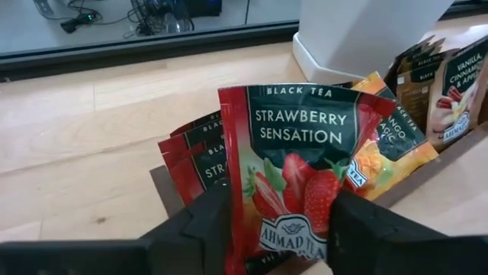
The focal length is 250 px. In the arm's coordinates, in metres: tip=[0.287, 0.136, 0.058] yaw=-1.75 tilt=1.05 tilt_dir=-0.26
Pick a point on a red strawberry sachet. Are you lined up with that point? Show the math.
Red strawberry sachet: pixel (293, 165)
Where the gripper would land if lowered straight down: (269, 183)
Error right in the picture ≈ 0.003 m
Error up in the picture ≈ -0.009 m, ignoring height (the point only appears above the landing spot because of the viewpoint)
Picture right, in the arm's axes = (cos(yaw), sin(yaw)) = (cos(-1.75), sin(-1.75)) = (-0.178, -0.984)
Picture up, in the arm's axes = (-sin(yaw), cos(yaw)) = (0.984, -0.178)
Move = error right × picture right + error up × picture up = 0.003 × (-0.178, -0.984) + (-0.009) × (0.984, -0.178) = (-0.009, -0.001) m
New position = tip + move = (0.287, 0.136) + (-0.009, -0.001) = (0.278, 0.135) m
Length of the move = √((-0.009)² + (-0.001)²) = 0.009 m
Lined up (within 0.02 m)? 0.009 < 0.02, so yes
